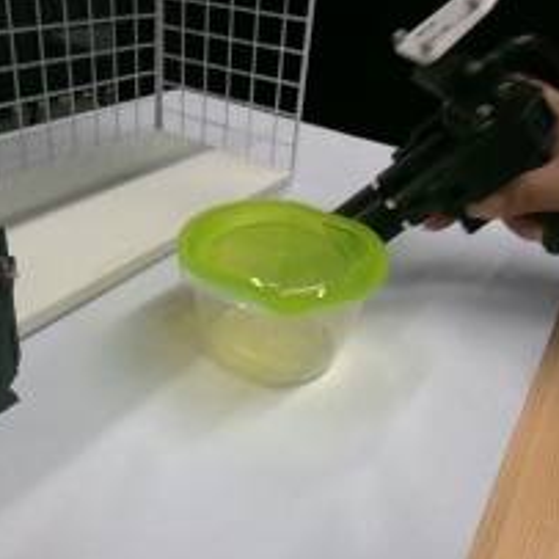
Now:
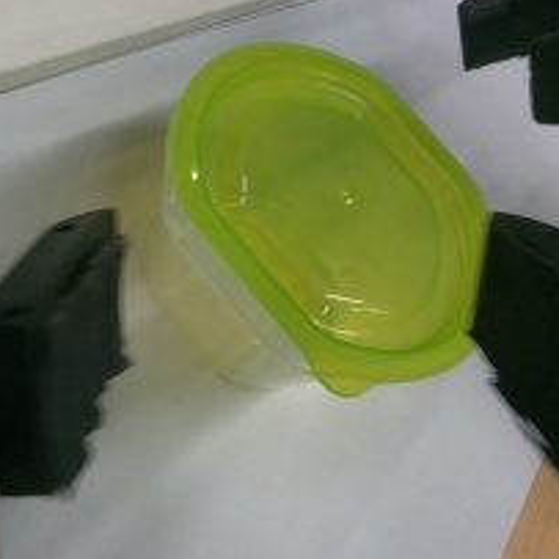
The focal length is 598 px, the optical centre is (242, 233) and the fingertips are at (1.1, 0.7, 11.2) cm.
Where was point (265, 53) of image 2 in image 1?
[217, 204]
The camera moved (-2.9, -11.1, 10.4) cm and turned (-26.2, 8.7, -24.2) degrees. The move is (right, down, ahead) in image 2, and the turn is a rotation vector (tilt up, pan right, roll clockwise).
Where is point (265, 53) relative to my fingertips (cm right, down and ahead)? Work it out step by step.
In image 1: (217, 204)
Lens distortion: small
Without the rotation = (217, 204) rotated by (26.2, -8.7, 24.2) degrees = (196, -124)
Shift in y = -124 - 53 = -177 px
Pixels from centre = -124 - 233 = -357 px
Depth = (focal length * move down - pixels from centre * move ahead) / shift = (598 * (-11.1) - (-357) * 10.4) / (-177) = (-6637.8 - (-3712.8)) / (-177) = -2925 / (-177) = 16.5 cm
Right of the camera = (x - centre x) * depth / focal length = (265 - 242) * 16.5 / 598 = 0.6 cm
Down from the camera = (y - centre y) * depth / focal length = (53 - 233) * 16.5 / 598 = -5.0 cm
Offset = (right, down, depth) - fingertips = (0.6, -5.0, 16.5) - (1.1, 0.7, 11.2) = (-0.5, -5.7, 5.3) cm
Between the fingers? no
